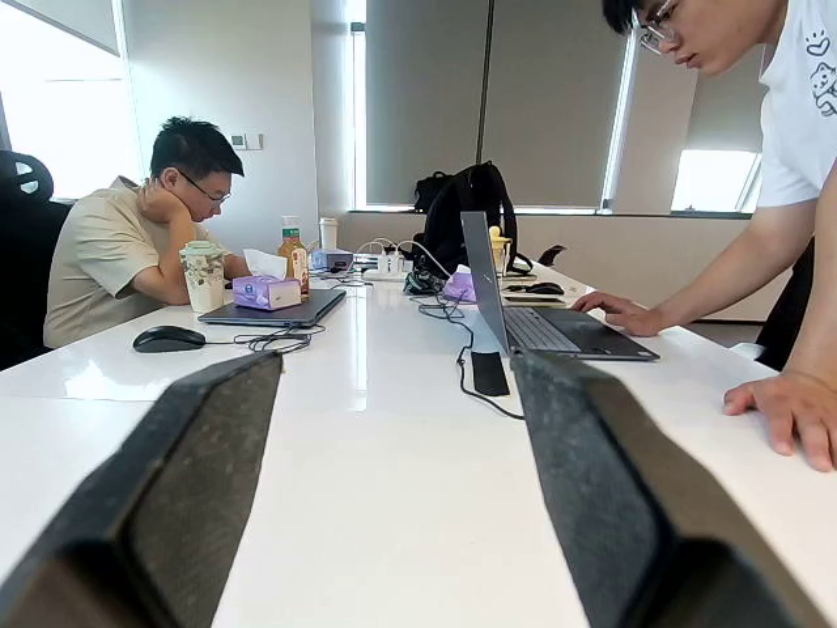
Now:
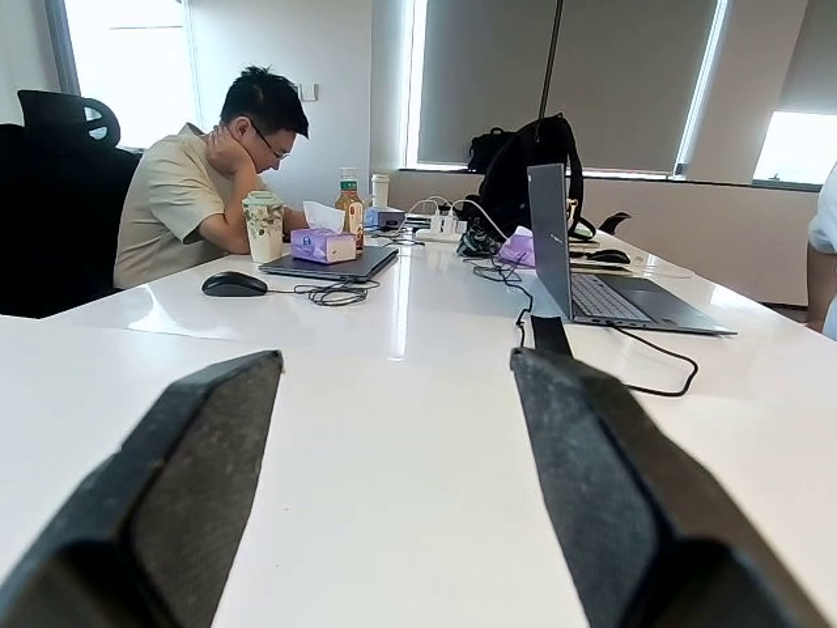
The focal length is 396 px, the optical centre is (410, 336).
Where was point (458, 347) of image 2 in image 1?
[400, 389]
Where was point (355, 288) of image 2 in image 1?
[299, 334]
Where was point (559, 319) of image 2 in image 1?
[497, 354]
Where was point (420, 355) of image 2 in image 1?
[361, 401]
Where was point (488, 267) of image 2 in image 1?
[433, 305]
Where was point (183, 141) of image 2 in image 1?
[113, 195]
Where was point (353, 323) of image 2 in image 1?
[300, 370]
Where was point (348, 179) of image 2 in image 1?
[290, 227]
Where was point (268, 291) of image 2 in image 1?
[206, 343]
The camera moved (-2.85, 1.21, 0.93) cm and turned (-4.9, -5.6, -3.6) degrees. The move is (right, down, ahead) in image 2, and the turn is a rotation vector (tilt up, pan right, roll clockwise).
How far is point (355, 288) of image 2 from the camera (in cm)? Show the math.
Match in image 1: (299, 334)
Lens distortion: small
Corrected for the turn = (299, 334) rotated by (4.9, 5.6, 3.6) degrees = (341, 295)
Parallax in x = 341 − 355 = -14 px
Pixels from centre = 341 − 410 = -69 px
Depth = (focal length × move right − pixels from centre × move ahead) / parallax = (396 × (-2.85) − (-69) × 0.93) / (-14) = (-1128.6 − (-64.17)) / (-14) = -1064.43 / (-14) = 76.0 cm
